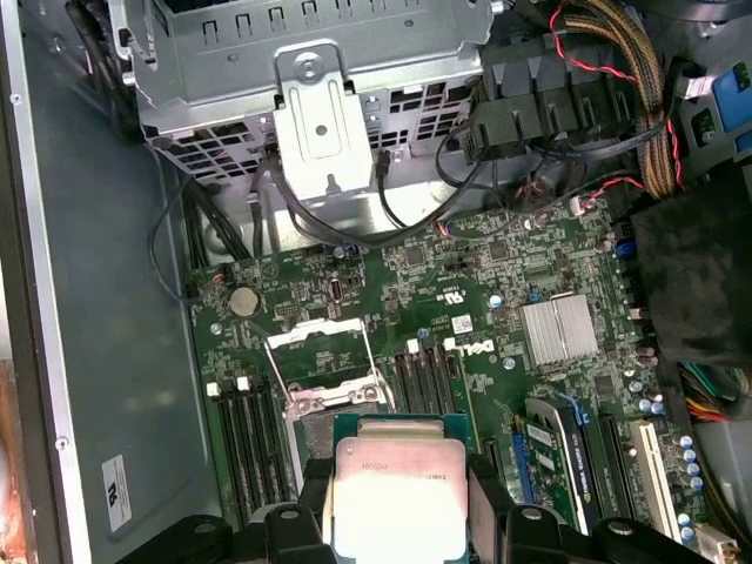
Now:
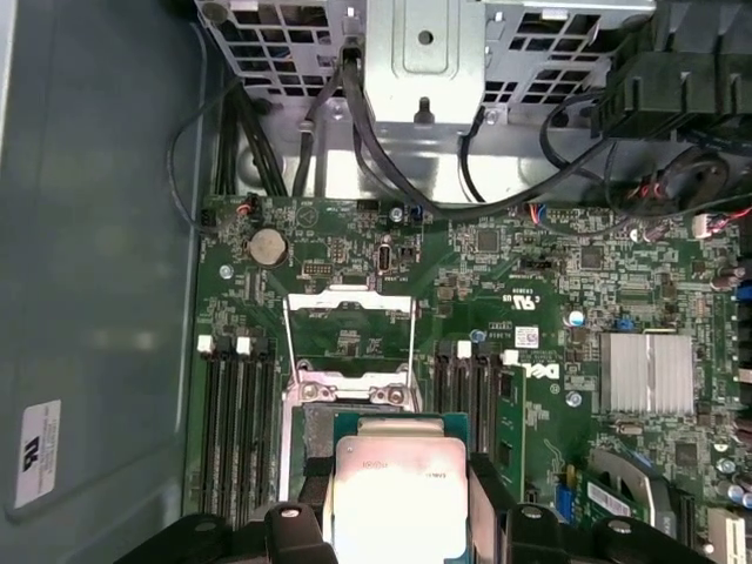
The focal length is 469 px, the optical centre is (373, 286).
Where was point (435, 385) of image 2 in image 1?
[399, 379]
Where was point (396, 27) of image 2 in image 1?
[298, 128]
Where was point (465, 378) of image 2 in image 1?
[422, 368]
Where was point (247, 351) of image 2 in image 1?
[247, 387]
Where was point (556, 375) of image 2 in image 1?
[491, 348]
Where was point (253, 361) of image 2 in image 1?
[253, 394]
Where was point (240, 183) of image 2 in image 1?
[210, 254]
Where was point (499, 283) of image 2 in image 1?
[431, 287]
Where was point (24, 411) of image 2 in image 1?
[101, 466]
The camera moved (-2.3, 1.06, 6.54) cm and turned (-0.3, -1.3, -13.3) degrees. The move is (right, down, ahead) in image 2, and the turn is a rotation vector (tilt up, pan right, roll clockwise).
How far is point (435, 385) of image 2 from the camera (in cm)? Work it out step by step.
Same point in image 1: (399, 379)
Lens distortion: small
Without the rotation = (399, 379) rotated by (0.3, 1.3, 13.3) degrees = (388, 381)
Disparity in x = 388 - 435 = -47 px
Pixels from centre = 388 - 373 = 15 px
Depth = (focal length * move right - pixels from centre * move ahead) / disparity = (469 * (-2.3) - 15 * 6.54) / (-47) = (-1078.7 - 98.1) / (-47) = -1176.8 / (-47) = 25.0 cm
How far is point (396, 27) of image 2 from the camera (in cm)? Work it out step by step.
Same point in image 1: (298, 128)
Lens distortion: small
Without the rotation = (298, 128) rotated by (0.3, 1.3, 13.3) degrees = (347, 114)
Disparity in y = 114 - 27 = 87 px
Pixels from centre = 114 - 286 = -172 px
Depth = (focal length * move down - pixels from centre * move ahead) / disparity = (469 * 1.06 - (-172) * 6.54) / 87 = (497.14 - (-1124.88)) / 87 = 1622.02 / 87 = 18.6 cm
